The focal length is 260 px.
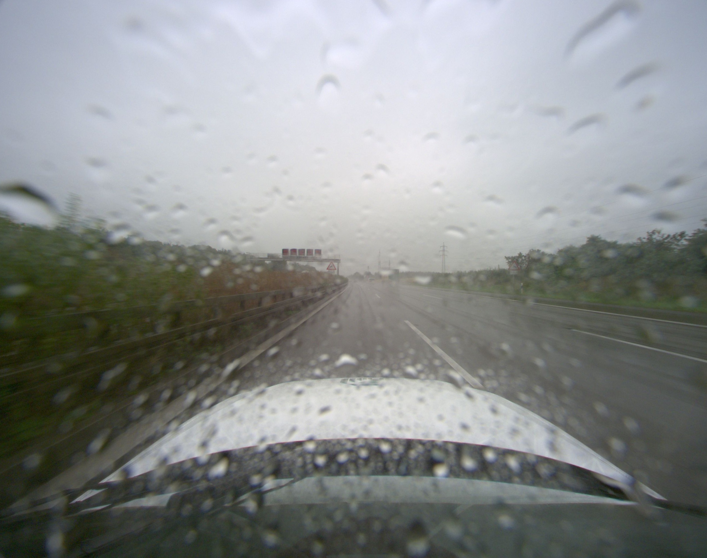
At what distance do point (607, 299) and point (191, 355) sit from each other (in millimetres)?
20497

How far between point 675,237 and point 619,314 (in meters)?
13.5

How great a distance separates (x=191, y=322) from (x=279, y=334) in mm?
2638

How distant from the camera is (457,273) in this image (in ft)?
162

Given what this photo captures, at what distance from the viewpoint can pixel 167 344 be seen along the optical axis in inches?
155

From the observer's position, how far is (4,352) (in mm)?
2329

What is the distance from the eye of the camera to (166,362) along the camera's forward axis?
165 inches

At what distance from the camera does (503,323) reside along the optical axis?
26.8m

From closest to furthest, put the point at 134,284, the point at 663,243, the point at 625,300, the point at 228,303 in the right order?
1. the point at 134,284
2. the point at 228,303
3. the point at 625,300
4. the point at 663,243

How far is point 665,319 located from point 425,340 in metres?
9.09

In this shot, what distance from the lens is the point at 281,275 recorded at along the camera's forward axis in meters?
12.4

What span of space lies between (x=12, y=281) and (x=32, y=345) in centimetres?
62

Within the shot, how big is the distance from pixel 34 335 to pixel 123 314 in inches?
34.7

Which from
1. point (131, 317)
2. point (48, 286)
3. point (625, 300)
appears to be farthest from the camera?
point (625, 300)

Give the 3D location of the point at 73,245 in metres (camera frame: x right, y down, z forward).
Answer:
(-3.01, -0.34, 2.80)

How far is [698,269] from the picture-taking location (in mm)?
14865

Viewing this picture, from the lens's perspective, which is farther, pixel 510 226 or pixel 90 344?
pixel 510 226

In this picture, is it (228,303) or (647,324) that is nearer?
(228,303)

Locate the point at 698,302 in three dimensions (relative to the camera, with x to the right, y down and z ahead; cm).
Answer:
(1666, 122, 1297)

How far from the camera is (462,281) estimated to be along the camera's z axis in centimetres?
4594

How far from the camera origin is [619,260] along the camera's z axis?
20169mm

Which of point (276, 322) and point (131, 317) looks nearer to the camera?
point (131, 317)

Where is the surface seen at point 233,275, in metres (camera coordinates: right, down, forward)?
(-3.36, -0.04, 7.10)
